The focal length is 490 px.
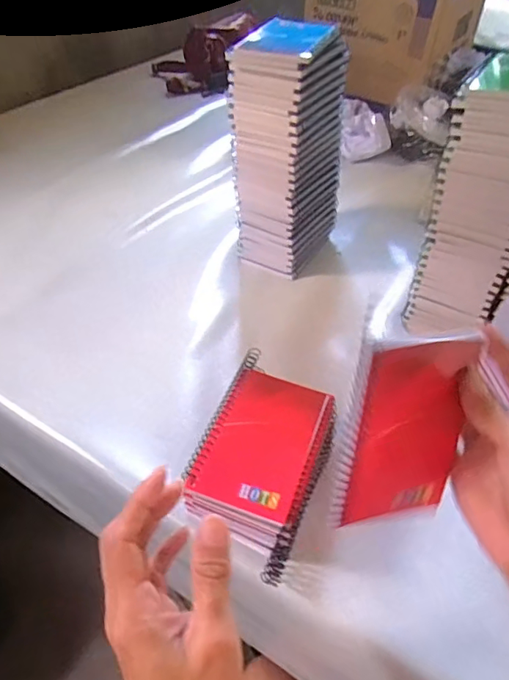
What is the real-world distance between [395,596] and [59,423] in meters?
0.34

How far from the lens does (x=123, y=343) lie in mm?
589

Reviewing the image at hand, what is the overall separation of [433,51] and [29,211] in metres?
0.74

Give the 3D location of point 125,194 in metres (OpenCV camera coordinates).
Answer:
(-0.207, -0.232, 0.792)

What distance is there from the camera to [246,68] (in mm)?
512

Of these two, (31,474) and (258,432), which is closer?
(258,432)

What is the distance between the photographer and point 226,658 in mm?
228

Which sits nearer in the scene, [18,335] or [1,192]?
[18,335]

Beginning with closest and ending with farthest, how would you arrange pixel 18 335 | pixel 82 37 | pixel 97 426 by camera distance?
pixel 97 426 → pixel 18 335 → pixel 82 37

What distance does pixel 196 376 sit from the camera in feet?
1.78

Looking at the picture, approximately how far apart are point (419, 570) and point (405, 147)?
0.76 meters

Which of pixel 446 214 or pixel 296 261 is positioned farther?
pixel 296 261

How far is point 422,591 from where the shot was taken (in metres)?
0.39

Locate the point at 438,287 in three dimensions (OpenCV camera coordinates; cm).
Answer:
(20.7, -5.9, 55.8)

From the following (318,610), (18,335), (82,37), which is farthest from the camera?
(82,37)

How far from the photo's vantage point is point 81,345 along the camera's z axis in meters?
0.58

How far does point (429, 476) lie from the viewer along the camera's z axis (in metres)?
0.33

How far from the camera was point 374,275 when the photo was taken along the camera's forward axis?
67.0 cm

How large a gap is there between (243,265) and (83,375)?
0.26m

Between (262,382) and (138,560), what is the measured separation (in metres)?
0.22

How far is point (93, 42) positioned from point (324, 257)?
36.10 inches

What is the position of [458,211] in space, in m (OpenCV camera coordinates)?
(0.204, -0.129, 0.494)

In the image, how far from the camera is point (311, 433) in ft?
1.33
